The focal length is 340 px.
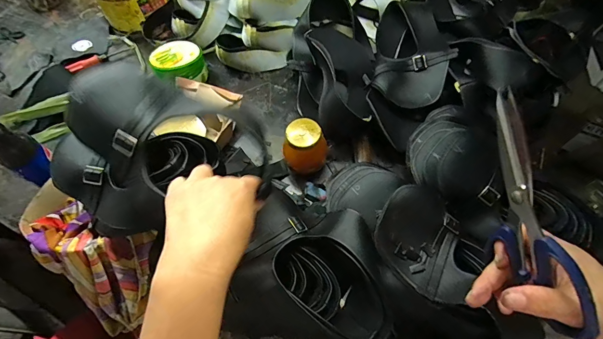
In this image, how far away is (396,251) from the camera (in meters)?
0.416

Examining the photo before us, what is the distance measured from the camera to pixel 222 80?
27.94 inches

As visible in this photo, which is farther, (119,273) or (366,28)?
(366,28)

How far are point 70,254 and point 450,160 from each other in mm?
516

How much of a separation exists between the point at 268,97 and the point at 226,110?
105 millimetres

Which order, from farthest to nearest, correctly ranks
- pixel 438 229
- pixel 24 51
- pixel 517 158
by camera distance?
pixel 24 51
pixel 438 229
pixel 517 158

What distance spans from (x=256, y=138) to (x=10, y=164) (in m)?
0.375

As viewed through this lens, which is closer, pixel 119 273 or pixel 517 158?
pixel 517 158

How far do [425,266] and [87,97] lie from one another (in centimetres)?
43.4

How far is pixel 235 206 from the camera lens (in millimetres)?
279

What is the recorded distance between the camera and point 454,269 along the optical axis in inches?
15.84

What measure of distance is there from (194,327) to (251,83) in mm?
554

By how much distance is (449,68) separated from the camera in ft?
1.940

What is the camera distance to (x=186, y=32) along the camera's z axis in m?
0.724

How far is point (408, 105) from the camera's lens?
23.34 inches

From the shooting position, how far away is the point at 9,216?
1.873ft

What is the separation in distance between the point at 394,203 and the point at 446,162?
11.0 centimetres

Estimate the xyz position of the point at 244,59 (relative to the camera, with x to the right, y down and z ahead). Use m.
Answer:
(-0.116, -0.226, 0.690)

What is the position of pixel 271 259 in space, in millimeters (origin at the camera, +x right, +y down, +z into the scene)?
(-35, 107, 399)

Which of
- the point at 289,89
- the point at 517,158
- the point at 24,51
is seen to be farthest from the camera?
the point at 24,51

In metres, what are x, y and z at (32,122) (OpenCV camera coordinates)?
(-0.518, -0.090, 0.647)

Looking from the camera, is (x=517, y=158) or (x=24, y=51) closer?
(x=517, y=158)

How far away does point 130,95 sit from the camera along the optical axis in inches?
14.89
